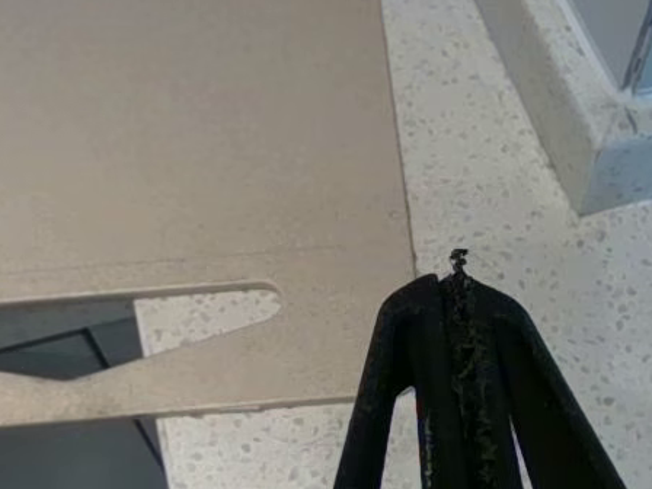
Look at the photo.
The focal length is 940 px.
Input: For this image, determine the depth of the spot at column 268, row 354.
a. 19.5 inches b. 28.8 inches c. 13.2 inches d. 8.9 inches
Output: c
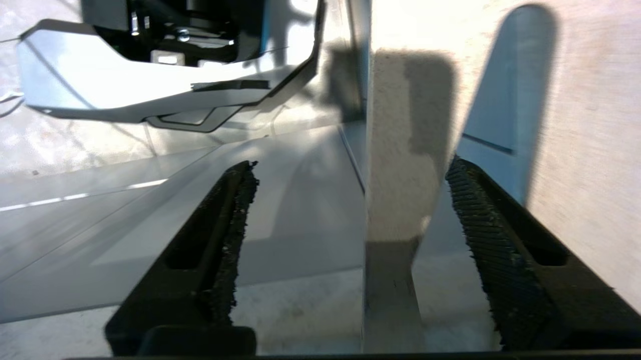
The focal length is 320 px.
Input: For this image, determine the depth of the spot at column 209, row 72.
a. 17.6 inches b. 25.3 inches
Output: b
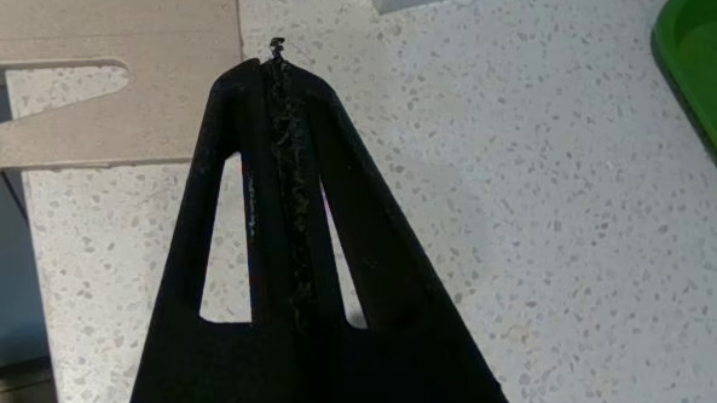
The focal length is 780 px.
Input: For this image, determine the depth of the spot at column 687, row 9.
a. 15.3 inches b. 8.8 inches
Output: a
